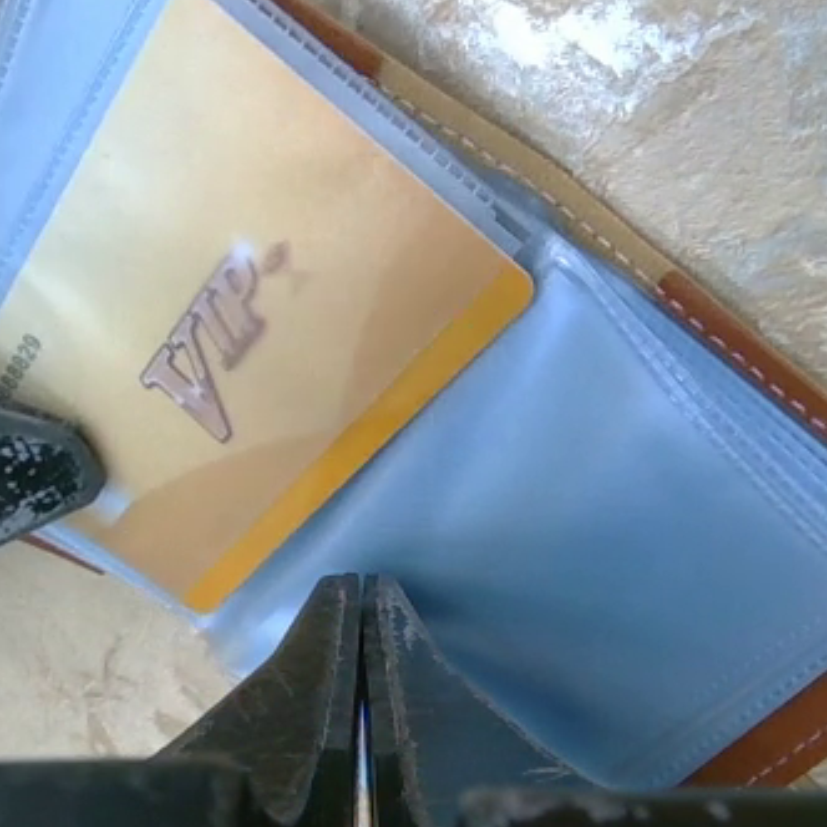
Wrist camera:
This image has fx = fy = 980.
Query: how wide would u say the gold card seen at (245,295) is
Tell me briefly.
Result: The real width of the gold card seen at (245,295) is roughly 5.3cm.
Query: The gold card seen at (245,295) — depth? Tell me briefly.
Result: The camera is separated from the gold card seen at (245,295) by 12.8cm.
